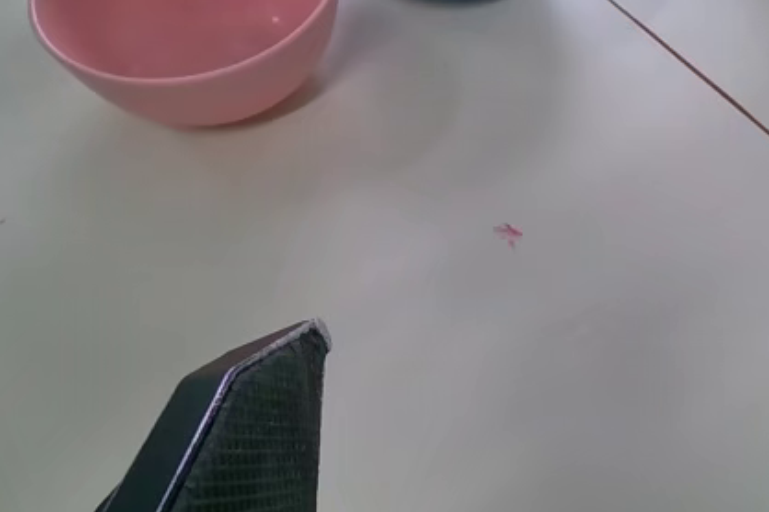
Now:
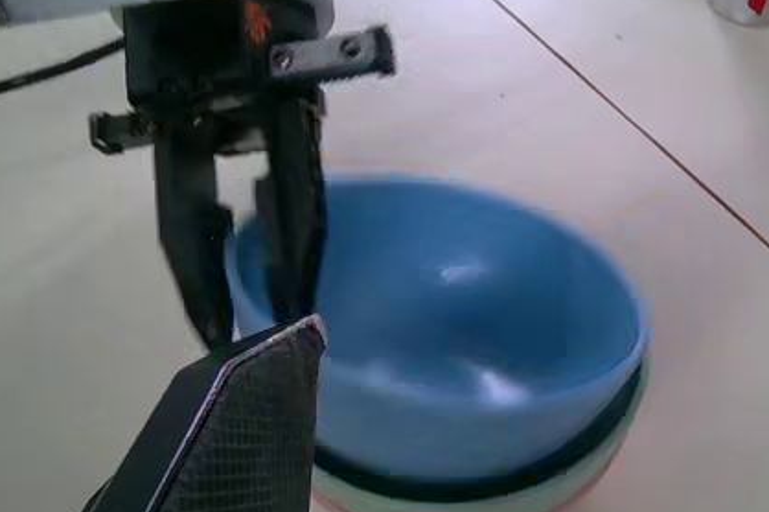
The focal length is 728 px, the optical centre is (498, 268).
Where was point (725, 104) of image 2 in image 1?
out of view
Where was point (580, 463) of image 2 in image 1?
moved
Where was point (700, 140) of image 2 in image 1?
[699, 29]
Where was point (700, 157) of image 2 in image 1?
[699, 46]
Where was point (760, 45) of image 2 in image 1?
out of view
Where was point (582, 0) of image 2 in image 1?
out of view
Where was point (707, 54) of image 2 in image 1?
out of view
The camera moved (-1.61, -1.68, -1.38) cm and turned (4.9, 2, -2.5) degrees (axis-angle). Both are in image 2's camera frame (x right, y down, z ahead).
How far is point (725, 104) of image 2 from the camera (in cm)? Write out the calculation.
Same point in image 1: out of view, so can't triangulate
Depth by eye ≈ 43.1 cm
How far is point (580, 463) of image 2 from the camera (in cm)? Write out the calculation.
Same point in image 1: it moved, so can't triangulate
Depth by eye ≈ 20.1 cm
